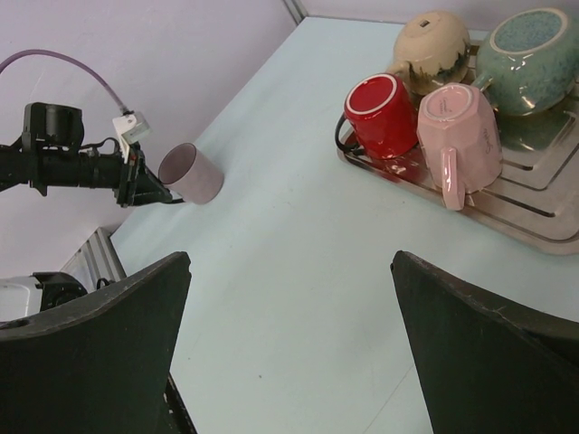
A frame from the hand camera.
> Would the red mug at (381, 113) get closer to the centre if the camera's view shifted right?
Yes.
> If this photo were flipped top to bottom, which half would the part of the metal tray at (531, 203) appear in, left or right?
Right.
